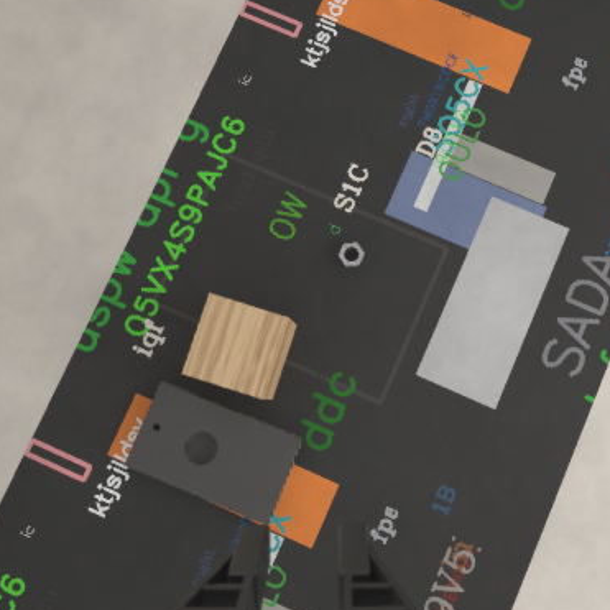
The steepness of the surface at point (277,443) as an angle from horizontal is 0°.
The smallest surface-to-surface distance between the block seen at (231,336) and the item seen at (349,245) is 4.3 centimetres.
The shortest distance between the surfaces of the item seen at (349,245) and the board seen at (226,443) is 9.7 centimetres.
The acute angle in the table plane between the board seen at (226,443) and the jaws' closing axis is 22°.
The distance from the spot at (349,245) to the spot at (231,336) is 8.7 centimetres.
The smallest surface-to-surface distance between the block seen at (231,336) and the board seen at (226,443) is 1.0 centimetres.
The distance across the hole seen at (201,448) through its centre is 1.8 centimetres.
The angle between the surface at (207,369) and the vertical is 90°.
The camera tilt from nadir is 8°.
